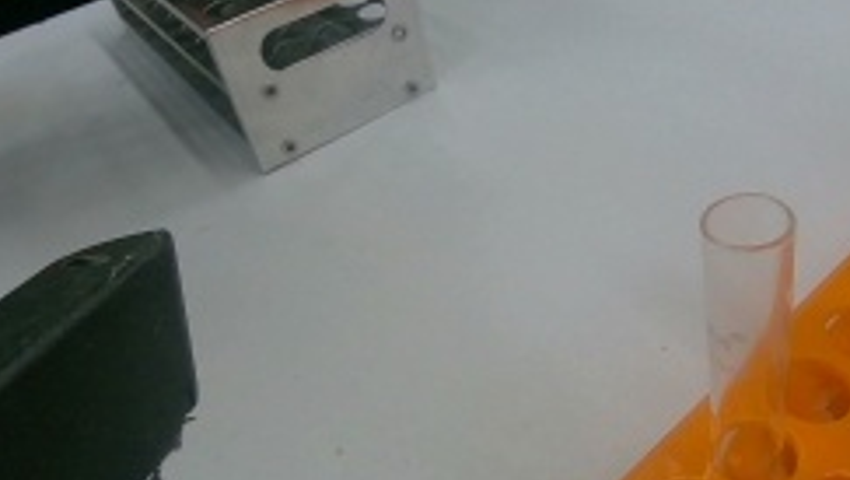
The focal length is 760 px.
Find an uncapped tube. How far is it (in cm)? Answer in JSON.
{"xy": [746, 317], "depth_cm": 13.0}
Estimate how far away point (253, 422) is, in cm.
25.6
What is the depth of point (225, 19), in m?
0.322
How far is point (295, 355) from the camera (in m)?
0.276
